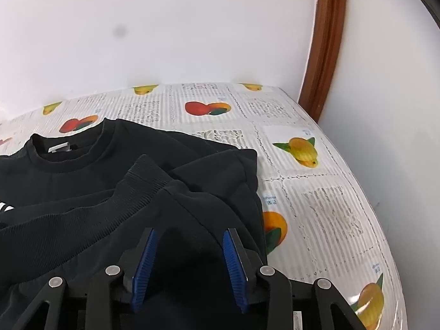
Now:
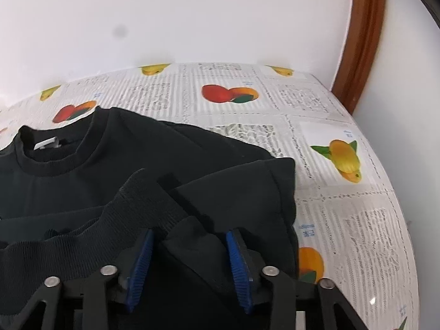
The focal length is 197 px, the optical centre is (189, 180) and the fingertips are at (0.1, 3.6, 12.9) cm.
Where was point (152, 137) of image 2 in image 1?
[150, 140]
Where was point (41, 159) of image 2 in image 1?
[56, 159]
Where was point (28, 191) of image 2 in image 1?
[45, 184]
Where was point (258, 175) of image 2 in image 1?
[228, 158]
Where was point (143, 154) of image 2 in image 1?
[142, 152]
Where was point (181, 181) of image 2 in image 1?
[174, 166]
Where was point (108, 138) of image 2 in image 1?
[115, 141]
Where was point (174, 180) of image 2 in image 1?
[169, 166]
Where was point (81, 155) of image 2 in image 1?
[93, 154]
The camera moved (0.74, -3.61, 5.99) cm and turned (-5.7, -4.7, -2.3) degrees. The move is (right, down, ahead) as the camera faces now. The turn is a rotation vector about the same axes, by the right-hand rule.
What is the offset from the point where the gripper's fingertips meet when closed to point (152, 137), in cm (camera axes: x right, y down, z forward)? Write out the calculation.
Match in image 1: (150, 140)
Lens distortion: small
Without the rotation = (150, 140) rotated by (5.7, 4.7, 2.3) degrees = (168, 118)
Parallax in y = 118 − 137 = -19 px
Pixels from centre = 118 − 180 = -62 px
Depth = (focal length × move down − pixels from centre × move ahead) / parallax = (197 × (-3.61) − (-62) × 5.99) / (-19) = (-711.17 − (-371.38)) / (-19) = -339.79 / (-19) = 17.9 cm
Right of the camera = (x − centre x) × depth / focal length = (152 − 189) × 17.9 / 197 = -3.4 cm
Down from the camera = (y − centre y) × depth / focal length = (137 − 180) × 17.9 / 197 = -3.9 cm
From the fingertips = (right, down, depth) − fingertips = (-3.4, -3.9, 17.9) − (0.1, 3.6, 12.9) = (-3.5, -7.5, 5.0) cm
Between the fingers? no
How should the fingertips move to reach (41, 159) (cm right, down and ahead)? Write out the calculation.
Match in image 1: (56, 159)
Lens distortion: too large to triangulate
Depth by eye ≈ 19.0 cm
Right of the camera ≈ -18.0 cm
Down from the camera ≈ -2.6 cm
From the fingertips = (right, down, depth) − fingertips = (-18.0, -2.6, 19.0) − (0.1, 3.6, 12.9) = (-18.1, -6.2, 6.1) cm
Between the fingers? no
